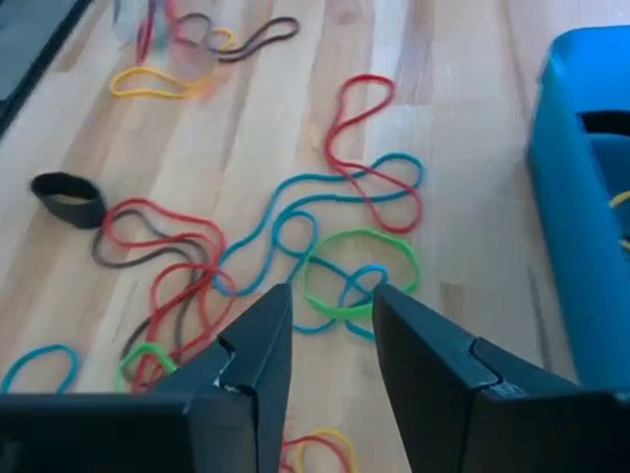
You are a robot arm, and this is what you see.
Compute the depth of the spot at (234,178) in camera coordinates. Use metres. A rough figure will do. 0.27 metres
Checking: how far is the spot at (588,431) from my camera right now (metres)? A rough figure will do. 0.04 metres
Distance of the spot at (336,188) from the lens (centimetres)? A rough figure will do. 26 centimetres
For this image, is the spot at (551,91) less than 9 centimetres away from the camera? no
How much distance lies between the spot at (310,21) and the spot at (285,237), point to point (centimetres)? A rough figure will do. 20 centimetres
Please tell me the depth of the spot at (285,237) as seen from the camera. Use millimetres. 242 millimetres
